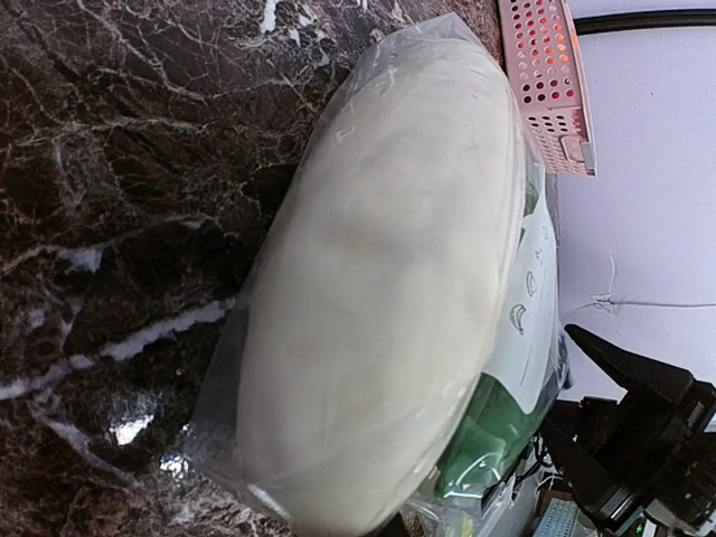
What depth would a depth sensor at the camera report for the point at (295, 367)? Report lengths in mm. Roughly is fine.

69

What depth would a depth sensor at the camera report for the point at (488, 85)? Report lengths in mm. Roughly is fine.

109

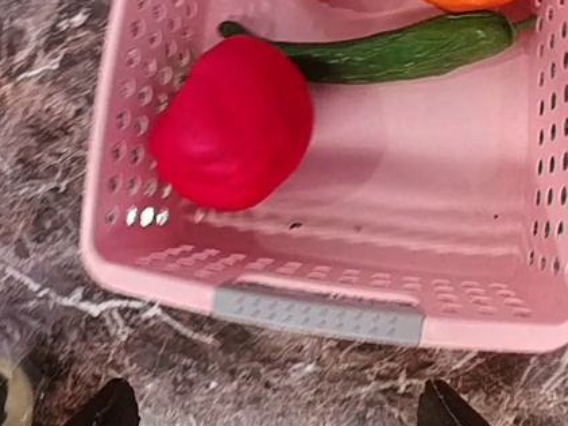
What depth would a depth sensor at the camera report for the point at (367, 33)? Report lengths in mm. Roughly is fine.

240

What depth would a depth sensor at the camera report for the point at (363, 37)? Report lengths in mm. Roughly is fine.

219

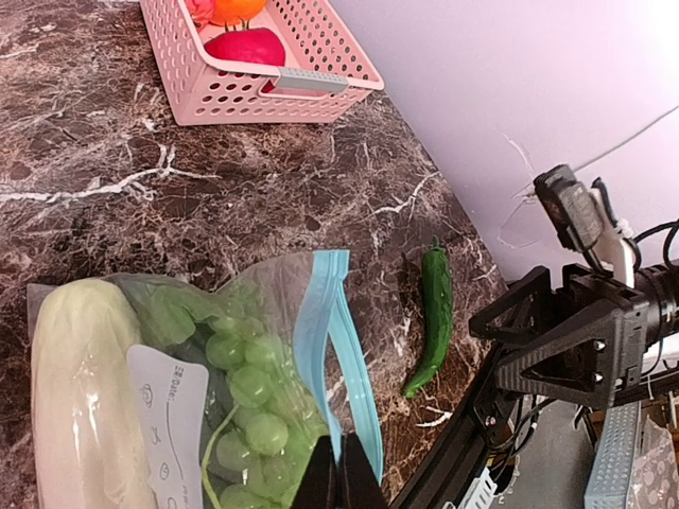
What depth would a depth sensor at the camera report for the point at (292, 202)? Report lengths in mm. Roughly is fine.

325

What depth would a depth sensor at the camera report for the point at (384, 29)? Report lengths in mm. Roughly is fine.

561

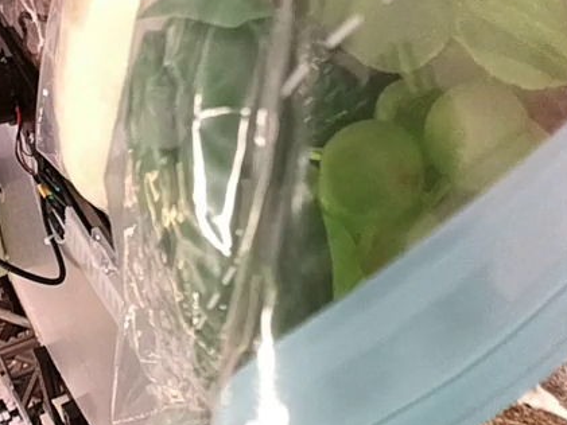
What depth would a depth sensor at the camera report for the point at (393, 47)? Report lengths in mm. Roughly is fine.

108

What depth would a depth sensor at the camera report for the point at (490, 10)? Report lengths in mm. Roughly is fine.

96

